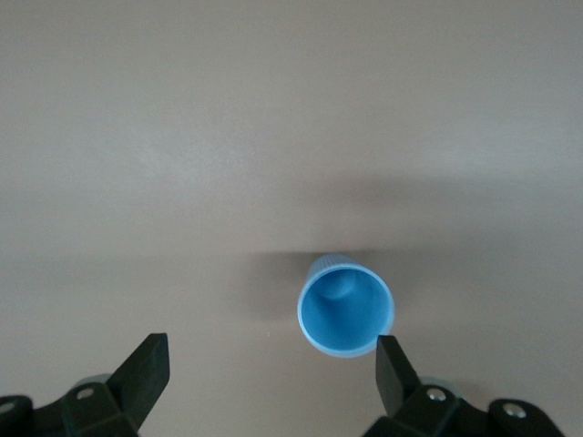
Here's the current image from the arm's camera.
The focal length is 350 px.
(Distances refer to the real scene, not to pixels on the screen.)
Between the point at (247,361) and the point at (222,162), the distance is 23.3 cm.
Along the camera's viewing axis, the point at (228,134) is 37.7 cm out.
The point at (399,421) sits 8.8 cm from the camera.
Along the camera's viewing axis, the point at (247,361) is 41.5 cm out.
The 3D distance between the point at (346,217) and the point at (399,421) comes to 30.9 cm.
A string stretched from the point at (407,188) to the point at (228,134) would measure 20.3 cm.
